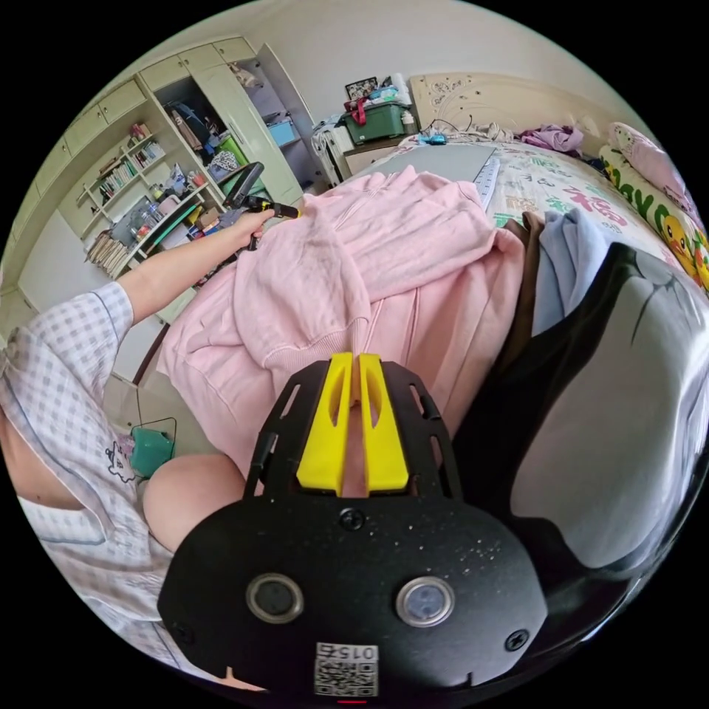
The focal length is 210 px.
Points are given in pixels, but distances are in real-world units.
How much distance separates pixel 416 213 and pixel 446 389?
37.2 centimetres

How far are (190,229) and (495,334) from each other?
10.241 feet

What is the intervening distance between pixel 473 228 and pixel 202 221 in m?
2.733

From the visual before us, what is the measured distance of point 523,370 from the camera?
11.5 centimetres

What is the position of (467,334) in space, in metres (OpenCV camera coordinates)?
(0.104, -0.024, 0.169)

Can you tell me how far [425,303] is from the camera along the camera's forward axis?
9.35 inches

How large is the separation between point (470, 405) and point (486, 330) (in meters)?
0.070

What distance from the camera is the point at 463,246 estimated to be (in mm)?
252

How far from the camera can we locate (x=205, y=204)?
1672 millimetres

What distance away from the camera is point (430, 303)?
0.235 metres

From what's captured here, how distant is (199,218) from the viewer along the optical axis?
1.672 metres

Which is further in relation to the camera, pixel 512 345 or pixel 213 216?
pixel 213 216

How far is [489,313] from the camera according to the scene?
0.171m

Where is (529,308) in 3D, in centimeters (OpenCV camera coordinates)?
(17.0, -5.1, 15.4)

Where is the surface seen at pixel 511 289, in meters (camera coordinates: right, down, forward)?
(0.166, -0.075, 0.172)

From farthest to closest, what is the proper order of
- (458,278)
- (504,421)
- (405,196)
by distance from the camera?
(405,196) > (458,278) > (504,421)

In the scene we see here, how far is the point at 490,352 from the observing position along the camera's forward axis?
155 mm

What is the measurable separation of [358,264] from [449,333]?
176 millimetres

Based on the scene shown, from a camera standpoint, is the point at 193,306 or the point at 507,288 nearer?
the point at 507,288

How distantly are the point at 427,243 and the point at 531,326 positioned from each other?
0.203m

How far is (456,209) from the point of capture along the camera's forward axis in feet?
1.041

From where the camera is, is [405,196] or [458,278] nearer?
[458,278]

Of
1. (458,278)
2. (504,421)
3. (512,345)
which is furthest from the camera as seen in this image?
(458,278)
